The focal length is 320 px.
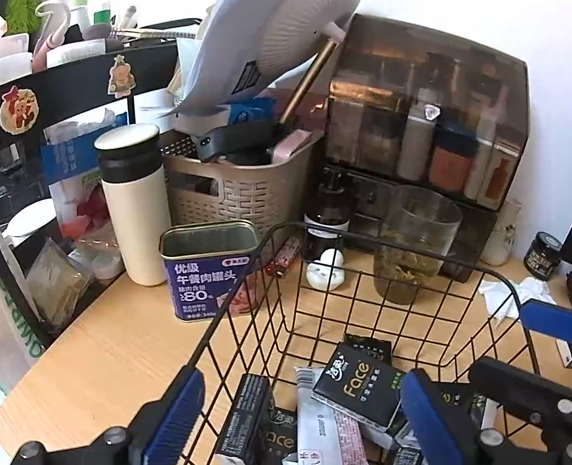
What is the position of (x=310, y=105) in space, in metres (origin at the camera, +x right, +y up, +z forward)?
(0.031, 0.171, 0.407)

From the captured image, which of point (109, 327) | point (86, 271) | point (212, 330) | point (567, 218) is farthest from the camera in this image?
point (567, 218)

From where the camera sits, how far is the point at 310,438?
180 millimetres

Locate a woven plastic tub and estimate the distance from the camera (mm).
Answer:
(242, 189), 312 mm

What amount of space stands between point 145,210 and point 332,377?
0.231m

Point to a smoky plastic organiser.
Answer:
(427, 106)

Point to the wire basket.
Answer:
[505,277]

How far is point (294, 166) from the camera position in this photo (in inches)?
13.33

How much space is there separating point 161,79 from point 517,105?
0.421 meters

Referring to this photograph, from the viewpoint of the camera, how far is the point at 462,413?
2.83 inches

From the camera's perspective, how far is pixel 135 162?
10.65 inches

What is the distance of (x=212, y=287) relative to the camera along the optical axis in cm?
29.4

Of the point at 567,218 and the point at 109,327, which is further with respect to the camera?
the point at 567,218

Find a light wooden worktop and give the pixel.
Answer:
[112, 357]

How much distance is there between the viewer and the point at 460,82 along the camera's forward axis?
1.031ft

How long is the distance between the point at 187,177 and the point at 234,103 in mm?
124

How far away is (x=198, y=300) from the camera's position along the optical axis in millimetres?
299

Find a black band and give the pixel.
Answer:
(129, 168)

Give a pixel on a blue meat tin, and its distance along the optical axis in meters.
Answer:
(207, 271), 0.283 meters

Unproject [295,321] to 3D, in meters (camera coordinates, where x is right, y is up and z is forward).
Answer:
(0.010, -0.092, 0.325)

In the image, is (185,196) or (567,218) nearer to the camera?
(185,196)

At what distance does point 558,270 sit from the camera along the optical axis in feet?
1.435
